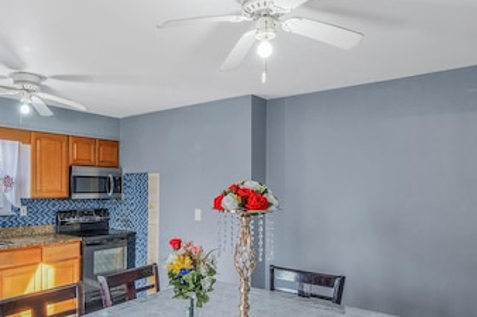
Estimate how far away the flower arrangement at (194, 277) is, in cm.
158.3
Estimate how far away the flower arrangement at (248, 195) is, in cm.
162.0
